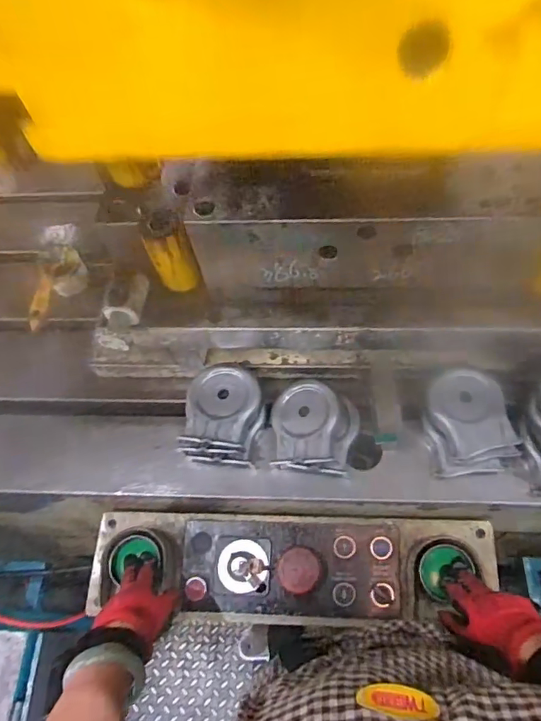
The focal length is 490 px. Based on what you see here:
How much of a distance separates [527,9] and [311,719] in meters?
0.361

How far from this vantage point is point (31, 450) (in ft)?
2.313

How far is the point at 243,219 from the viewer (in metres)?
0.530

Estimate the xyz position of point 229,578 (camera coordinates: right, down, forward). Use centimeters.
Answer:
(-5.5, 29.4, 64.4)

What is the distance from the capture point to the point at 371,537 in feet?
2.109

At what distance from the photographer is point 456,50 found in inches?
8.49

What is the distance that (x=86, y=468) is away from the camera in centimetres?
69.4

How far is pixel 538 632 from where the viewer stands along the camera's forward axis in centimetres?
43.1

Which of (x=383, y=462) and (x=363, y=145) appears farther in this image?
(x=383, y=462)

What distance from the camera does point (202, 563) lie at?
0.675 m

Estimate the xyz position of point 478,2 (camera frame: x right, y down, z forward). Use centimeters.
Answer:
(8.5, -14.6, 20.1)

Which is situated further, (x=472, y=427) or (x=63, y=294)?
(x=63, y=294)

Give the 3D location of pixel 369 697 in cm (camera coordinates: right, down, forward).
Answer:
(5.8, 19.6, 26.9)

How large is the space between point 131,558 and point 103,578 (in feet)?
0.154

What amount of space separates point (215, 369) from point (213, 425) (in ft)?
0.260

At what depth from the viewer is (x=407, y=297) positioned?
1.954 feet

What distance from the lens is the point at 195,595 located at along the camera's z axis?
2.058 ft

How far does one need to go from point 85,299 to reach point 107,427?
0.264 m

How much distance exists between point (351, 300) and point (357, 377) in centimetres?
12.9

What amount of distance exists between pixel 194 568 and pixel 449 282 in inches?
20.36

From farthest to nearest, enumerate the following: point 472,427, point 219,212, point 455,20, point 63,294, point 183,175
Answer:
point 63,294 > point 183,175 > point 472,427 > point 219,212 > point 455,20

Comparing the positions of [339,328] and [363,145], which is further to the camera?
[339,328]

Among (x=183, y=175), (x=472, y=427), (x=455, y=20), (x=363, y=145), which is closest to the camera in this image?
(x=455, y=20)
